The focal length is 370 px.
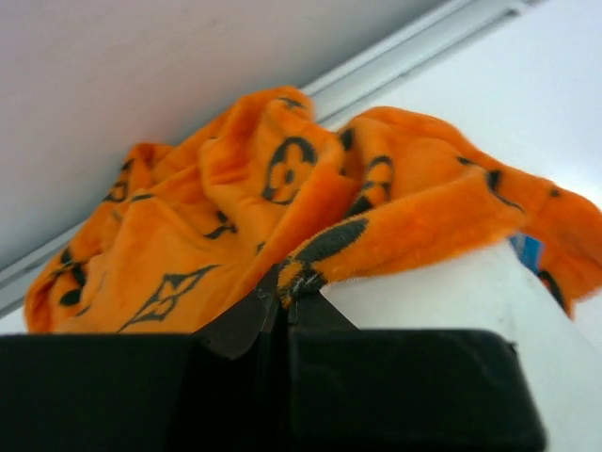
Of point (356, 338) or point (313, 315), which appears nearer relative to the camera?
point (356, 338)

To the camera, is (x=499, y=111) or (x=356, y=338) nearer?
(x=356, y=338)

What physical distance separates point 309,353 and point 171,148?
0.352 metres

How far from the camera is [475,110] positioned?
32.3cm

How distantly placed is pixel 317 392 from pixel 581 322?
31.1cm

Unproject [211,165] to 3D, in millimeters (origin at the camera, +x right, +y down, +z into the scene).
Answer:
(-74, -51, 294)

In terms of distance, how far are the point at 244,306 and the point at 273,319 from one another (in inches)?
0.49

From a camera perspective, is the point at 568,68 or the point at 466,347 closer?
the point at 466,347

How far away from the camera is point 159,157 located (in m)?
0.343

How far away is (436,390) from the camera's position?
0.032 meters

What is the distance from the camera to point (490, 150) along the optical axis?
31.4 cm

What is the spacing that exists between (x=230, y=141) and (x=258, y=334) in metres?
0.247

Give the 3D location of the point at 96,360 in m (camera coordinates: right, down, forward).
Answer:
(-0.019, 0.012, 0.034)

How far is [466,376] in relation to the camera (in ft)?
0.106

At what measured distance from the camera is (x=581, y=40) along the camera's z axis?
314 mm

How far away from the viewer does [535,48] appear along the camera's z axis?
0.321 m

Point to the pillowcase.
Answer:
[282,207]

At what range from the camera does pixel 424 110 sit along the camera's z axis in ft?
1.093
